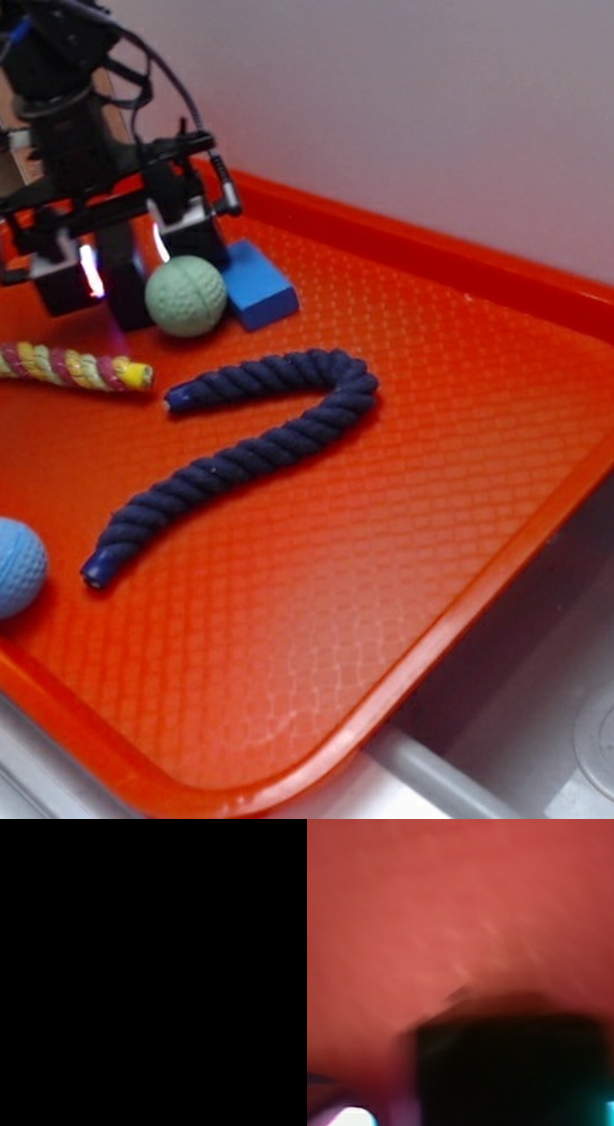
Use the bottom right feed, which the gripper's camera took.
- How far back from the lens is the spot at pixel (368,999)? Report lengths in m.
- 0.082 m
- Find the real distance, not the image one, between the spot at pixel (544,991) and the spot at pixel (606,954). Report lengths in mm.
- 16 mm
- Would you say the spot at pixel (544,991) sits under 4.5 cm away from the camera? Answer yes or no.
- No
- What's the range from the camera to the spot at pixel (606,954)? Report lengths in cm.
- 7.6 cm
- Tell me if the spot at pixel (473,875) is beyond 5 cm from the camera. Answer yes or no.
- Yes
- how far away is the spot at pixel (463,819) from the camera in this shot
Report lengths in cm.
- 8.2 cm
